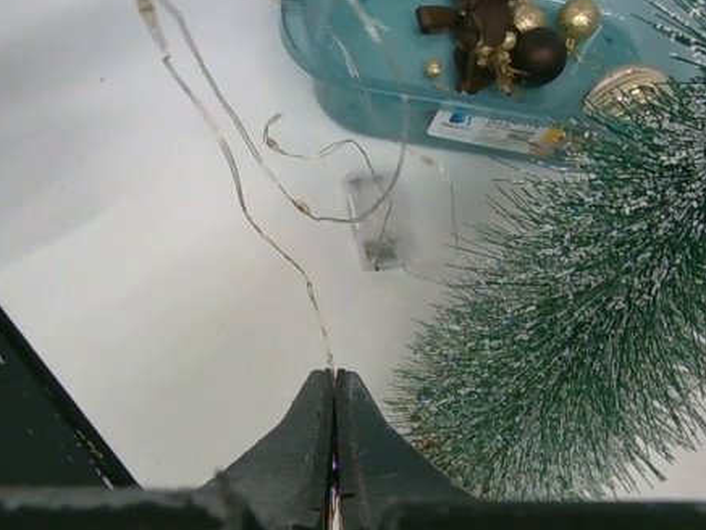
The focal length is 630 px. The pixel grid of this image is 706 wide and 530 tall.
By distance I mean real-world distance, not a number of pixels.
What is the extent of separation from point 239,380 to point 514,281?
22.6 centimetres

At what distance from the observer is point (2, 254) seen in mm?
438

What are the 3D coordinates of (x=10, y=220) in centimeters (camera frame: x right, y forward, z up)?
(-24.7, 45.1, 3.2)

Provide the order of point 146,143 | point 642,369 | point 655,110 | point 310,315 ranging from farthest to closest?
1. point 146,143
2. point 310,315
3. point 642,369
4. point 655,110

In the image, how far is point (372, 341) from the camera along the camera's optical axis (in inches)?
17.48

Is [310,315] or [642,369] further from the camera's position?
[310,315]

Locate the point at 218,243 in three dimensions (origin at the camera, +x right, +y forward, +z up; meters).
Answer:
(-0.098, 0.464, 0.016)

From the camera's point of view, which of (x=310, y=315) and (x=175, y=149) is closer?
(x=310, y=315)

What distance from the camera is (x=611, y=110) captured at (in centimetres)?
49.5

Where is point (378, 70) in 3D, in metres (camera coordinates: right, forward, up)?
(0.022, 0.561, 0.168)

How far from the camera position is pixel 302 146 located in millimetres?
513

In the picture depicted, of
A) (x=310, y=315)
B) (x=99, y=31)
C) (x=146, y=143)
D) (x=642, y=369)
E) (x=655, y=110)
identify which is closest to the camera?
(x=655, y=110)

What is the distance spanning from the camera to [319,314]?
17.63 inches

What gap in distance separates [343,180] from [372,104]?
0.063 m

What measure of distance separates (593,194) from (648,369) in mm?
69

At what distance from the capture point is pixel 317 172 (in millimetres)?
504

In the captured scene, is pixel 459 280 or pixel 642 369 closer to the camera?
pixel 642 369

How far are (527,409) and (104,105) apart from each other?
40.6 centimetres

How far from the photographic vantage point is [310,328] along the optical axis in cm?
44.2

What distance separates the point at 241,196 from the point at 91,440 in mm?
206

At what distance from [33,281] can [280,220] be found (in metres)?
0.179

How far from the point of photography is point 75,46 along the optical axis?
0.530 metres

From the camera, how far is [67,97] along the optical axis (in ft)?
1.659
